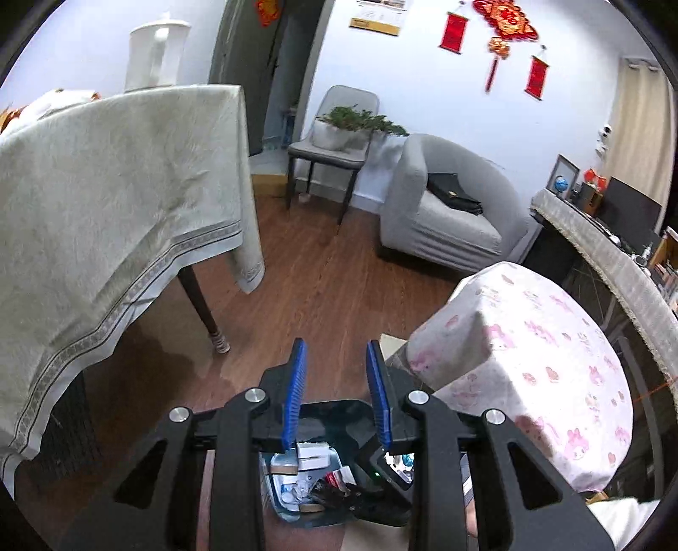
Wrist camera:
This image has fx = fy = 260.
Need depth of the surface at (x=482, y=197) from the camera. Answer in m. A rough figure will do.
1.28 m
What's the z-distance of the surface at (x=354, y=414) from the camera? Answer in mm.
467 mm
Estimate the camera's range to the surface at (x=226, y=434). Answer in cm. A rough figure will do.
6 cm
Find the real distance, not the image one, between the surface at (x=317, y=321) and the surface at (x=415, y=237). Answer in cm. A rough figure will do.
61 cm
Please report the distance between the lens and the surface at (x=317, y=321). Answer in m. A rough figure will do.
0.94 m
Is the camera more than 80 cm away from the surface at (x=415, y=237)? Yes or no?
yes
